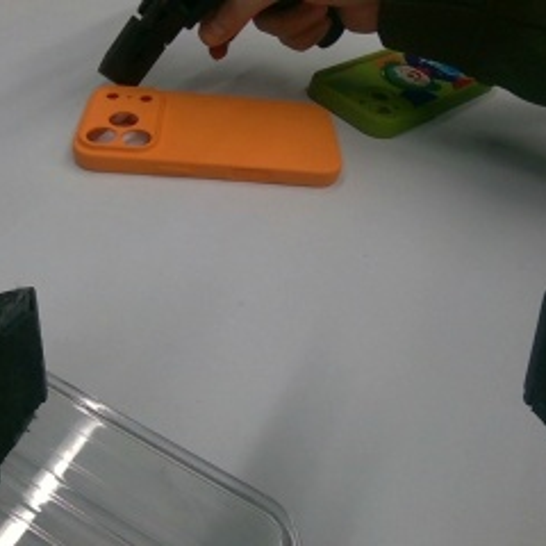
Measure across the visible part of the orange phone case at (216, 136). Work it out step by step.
Actual size ≈ 15.1 cm
Edges: (77, 126), (338, 145)
Size in pixels = √((338 − 77)² + (145 − 126)²) = 262 px
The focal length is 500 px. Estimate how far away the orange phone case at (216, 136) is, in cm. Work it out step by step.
Depth = focal length × actual size ÷ size in pixels = 500 × 15.1 ÷ 262 = 28.8 cm
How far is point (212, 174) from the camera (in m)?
0.274
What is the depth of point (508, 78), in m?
0.282
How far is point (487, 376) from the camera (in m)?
0.212
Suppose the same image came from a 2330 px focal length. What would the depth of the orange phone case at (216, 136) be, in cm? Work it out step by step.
Depth = focal length × actual size ÷ size in pixels = 2330 × 15.1 ÷ 262 = 134.3 cm
